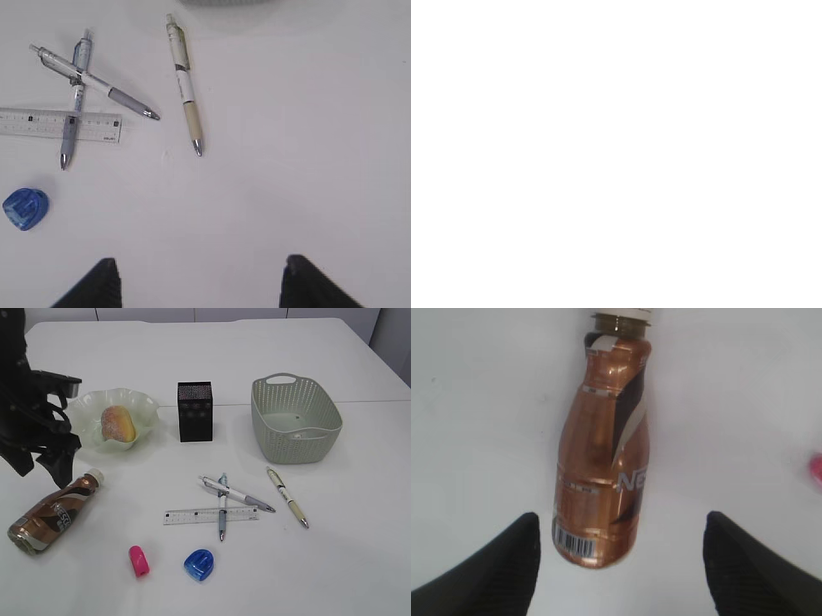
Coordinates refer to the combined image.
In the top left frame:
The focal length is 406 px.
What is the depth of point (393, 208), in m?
0.372
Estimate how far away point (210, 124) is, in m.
0.407
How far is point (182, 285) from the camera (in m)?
0.399
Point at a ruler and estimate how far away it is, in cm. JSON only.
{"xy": [54, 124], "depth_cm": 43.0}
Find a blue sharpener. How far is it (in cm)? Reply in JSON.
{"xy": [25, 208], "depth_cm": 41.6}
